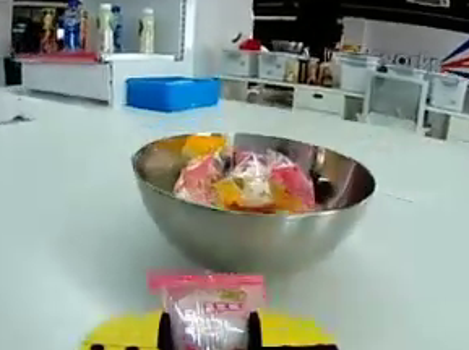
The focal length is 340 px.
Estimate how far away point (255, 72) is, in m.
2.83
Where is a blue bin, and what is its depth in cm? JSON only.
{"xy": [172, 93], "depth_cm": 98.6}
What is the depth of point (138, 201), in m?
0.40
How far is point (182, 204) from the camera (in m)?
0.20
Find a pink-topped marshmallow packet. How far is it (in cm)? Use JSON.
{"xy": [210, 311], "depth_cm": 10.4}
